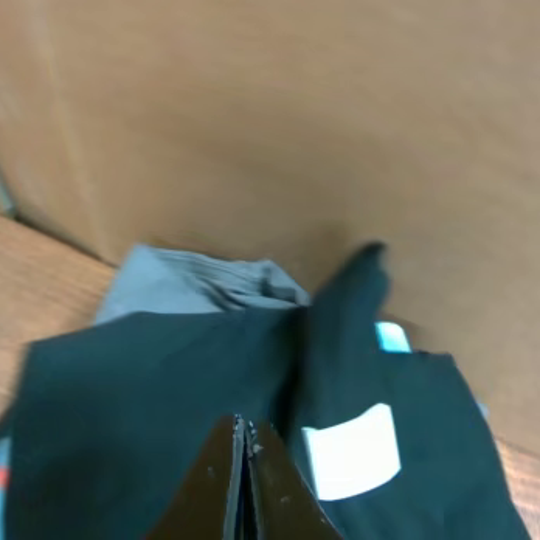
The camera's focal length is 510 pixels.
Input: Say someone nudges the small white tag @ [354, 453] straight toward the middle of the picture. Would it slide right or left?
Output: left
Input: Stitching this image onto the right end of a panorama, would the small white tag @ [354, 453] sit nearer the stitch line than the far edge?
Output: no
